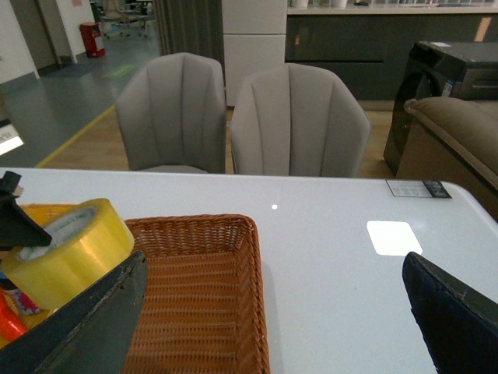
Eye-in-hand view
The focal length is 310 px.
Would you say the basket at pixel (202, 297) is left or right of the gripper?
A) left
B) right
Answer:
A) left
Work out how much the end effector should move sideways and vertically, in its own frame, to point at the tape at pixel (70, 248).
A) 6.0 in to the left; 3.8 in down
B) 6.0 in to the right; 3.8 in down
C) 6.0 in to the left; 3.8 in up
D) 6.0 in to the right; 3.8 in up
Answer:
A) 6.0 in to the left; 3.8 in down
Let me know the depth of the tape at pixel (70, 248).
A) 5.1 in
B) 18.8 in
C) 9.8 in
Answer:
C) 9.8 in
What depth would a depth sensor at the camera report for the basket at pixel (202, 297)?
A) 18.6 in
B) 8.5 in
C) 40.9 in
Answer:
A) 18.6 in
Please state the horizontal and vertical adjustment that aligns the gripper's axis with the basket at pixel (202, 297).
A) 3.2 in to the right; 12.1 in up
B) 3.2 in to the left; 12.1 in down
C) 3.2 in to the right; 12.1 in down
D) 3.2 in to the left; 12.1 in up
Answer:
B) 3.2 in to the left; 12.1 in down
